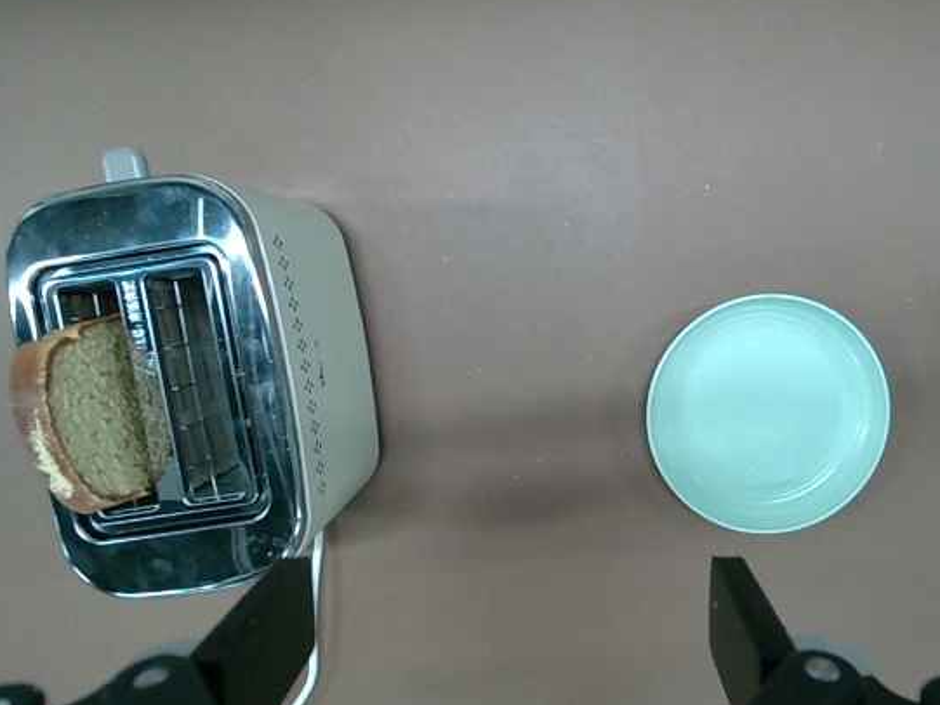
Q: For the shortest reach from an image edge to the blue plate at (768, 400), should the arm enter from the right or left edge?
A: right
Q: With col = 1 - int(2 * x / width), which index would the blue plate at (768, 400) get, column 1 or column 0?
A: column 0
